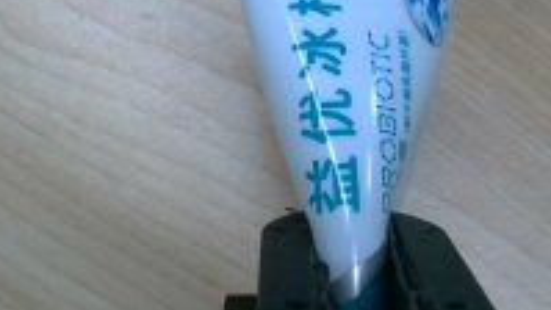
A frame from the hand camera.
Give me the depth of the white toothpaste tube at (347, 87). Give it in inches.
About 3.6 inches.

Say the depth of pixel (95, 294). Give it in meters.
Roughly 0.141 meters from the viewpoint.

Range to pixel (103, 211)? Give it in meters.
Approximately 0.145 meters.

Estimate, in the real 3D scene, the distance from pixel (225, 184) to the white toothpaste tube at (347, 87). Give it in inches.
2.4 inches or so.

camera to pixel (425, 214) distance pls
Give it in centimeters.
It's roughly 14.5 centimeters from the lens.

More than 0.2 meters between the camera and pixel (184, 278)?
no

